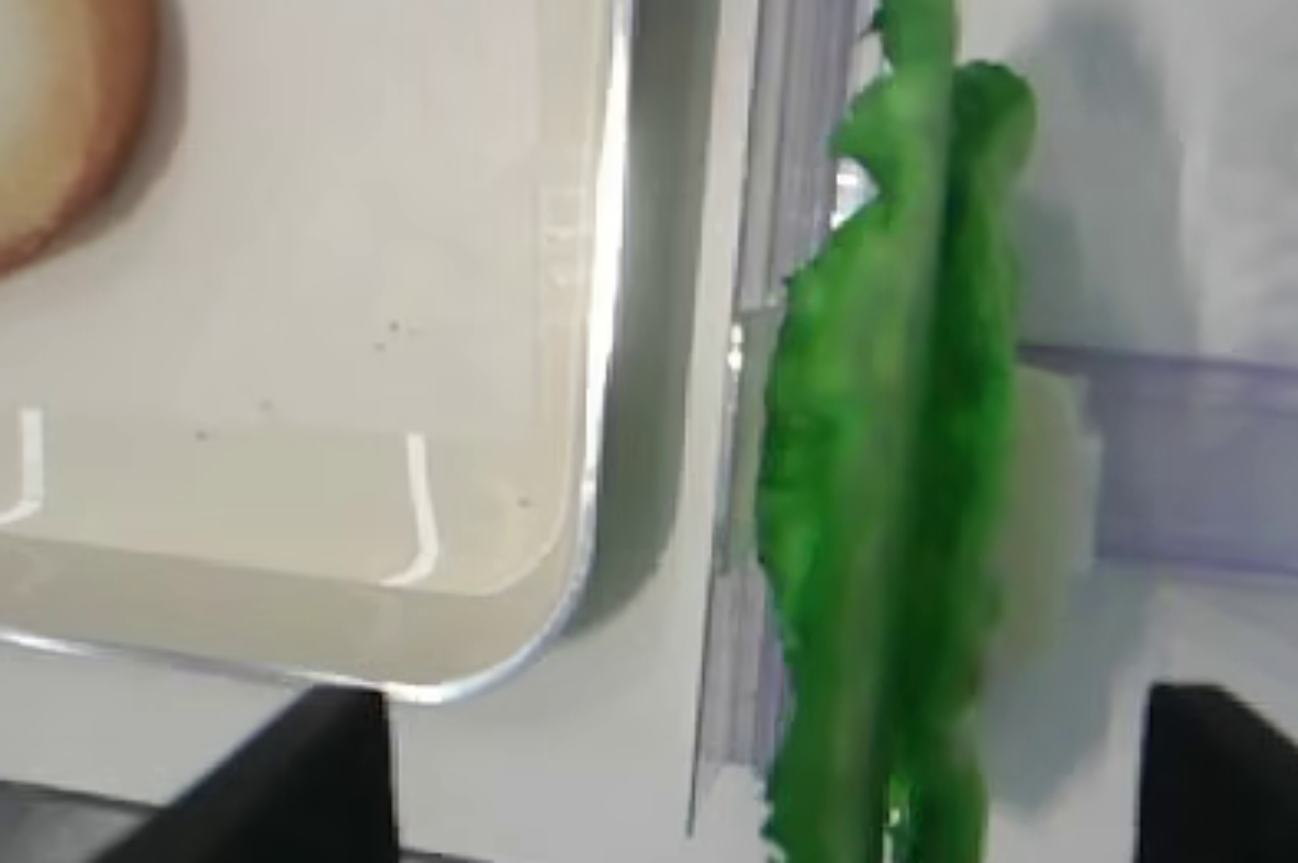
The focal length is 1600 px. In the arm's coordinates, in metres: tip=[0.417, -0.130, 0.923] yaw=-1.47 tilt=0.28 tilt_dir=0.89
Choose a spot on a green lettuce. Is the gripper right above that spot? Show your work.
Green lettuce: pixel (887, 482)
Going straight down, the gripper lands at: (800, 714)
Error right in the image ≈ 0.006 m
Error up in the image ≈ 0.019 m
Image right, in the arm's axes = (cos(yaw), sin(yaw)) = (cos(-1.47), sin(-1.47)) = (0.101, -0.995)
Image up, in the arm's axes = (-sin(yaw), cos(yaw)) = (0.995, 0.101)
Move = error right · image right + error up · image up = 0.006 · (0.101, -0.995) + 0.019 · (0.995, 0.101) = (0.020, -0.004) m
Goal = tip + move = (0.417, -0.130) + (0.020, -0.004) = (0.437, -0.134) m
Distance to move = √(0.020² + (-0.004)²) = 0.02040 m
Lined up (within 0.02 m)? 0.02040 ≥ 0.02, so no
